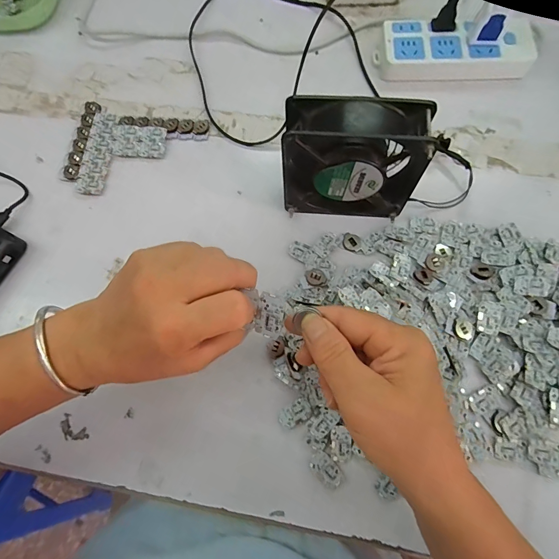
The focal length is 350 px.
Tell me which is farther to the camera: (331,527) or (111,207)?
(111,207)

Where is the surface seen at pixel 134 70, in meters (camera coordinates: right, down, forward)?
(-0.186, -0.268, 0.453)

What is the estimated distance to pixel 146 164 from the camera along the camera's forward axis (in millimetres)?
403

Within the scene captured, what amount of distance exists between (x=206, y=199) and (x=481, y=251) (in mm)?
290

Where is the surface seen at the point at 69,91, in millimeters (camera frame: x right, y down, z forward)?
(-266, -239, 448)

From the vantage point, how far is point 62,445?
0.32 metres

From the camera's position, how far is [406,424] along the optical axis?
7.18 inches

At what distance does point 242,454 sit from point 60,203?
32.7cm

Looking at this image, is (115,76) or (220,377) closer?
(220,377)

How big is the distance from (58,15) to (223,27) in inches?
9.09

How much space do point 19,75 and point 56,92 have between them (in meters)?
0.06

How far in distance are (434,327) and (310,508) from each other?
0.620ft

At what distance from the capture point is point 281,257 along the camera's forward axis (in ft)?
1.21

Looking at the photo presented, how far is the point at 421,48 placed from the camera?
0.41 metres

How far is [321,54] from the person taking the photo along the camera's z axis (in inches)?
17.58

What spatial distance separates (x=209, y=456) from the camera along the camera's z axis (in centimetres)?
30.8

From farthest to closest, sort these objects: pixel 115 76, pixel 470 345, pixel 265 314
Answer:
pixel 115 76 → pixel 470 345 → pixel 265 314

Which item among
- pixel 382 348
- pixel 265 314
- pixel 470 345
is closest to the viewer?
pixel 382 348

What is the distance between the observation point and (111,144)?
1.348 ft

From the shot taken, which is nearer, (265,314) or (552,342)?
(265,314)

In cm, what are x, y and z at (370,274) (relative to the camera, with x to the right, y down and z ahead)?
(9.0, -0.5, 34.8)

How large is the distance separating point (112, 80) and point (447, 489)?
0.54m

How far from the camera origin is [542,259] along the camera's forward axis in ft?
1.10
